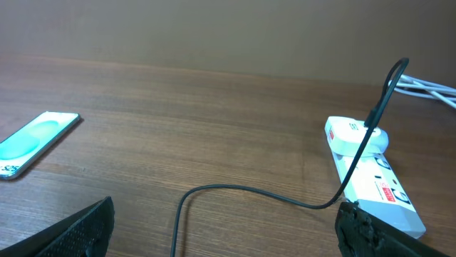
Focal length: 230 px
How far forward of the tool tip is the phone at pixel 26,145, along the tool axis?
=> 21.4 cm
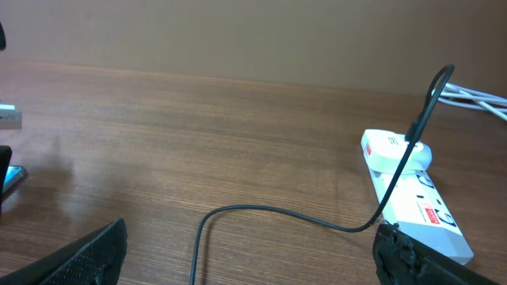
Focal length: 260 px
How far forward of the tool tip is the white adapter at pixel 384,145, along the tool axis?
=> 20.4 cm
